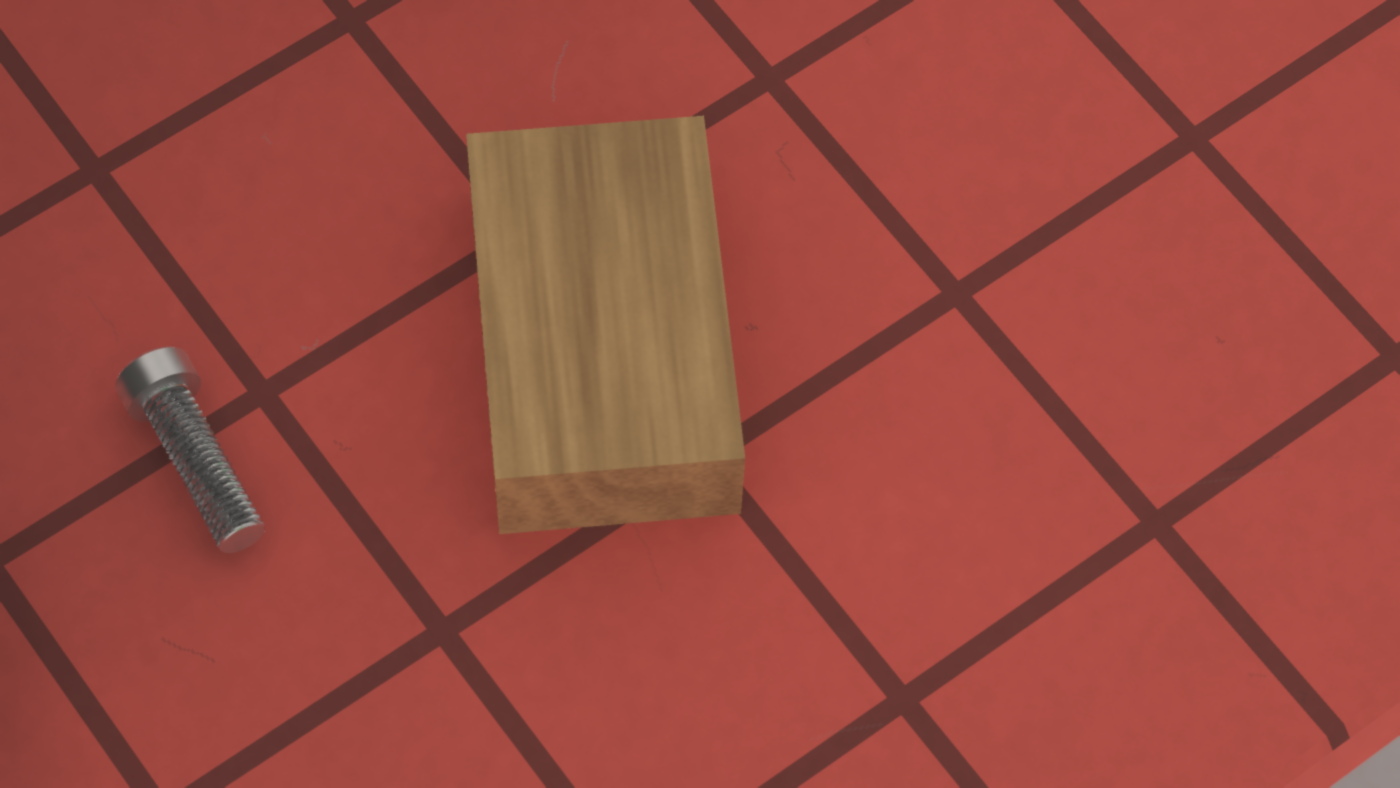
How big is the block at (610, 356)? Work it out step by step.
True span ≈ 6.4 cm
Edge pixels: (591, 124), (624, 523)
Apparent span = √((624 - 591)² + (523 - 124)²) = 400 px
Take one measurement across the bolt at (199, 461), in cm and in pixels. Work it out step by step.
True span ≈ 3.5 cm
Edge pixels: (141, 354), (246, 547)
Apparent span = √((246 - 141)² + (547 - 354)²) = 220 px
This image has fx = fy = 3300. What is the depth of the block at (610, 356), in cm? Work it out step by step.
Distance from the camera = focal length · true span / apparent span = 3300 · 6.4 / 400 = 52.8 cm
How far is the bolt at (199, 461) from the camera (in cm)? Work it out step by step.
Distance from the camera = focal length · true span / apparent span = 3300 · 3.5 / 220 = 52.5 cm
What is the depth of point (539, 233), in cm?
51.5
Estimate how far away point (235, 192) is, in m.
0.54
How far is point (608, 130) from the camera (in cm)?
52.4
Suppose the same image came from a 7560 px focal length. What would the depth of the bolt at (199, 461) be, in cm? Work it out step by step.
Distance from the camera = focal length · true span / apparent span = 7560 · 3.5 / 220 = 120.3 cm
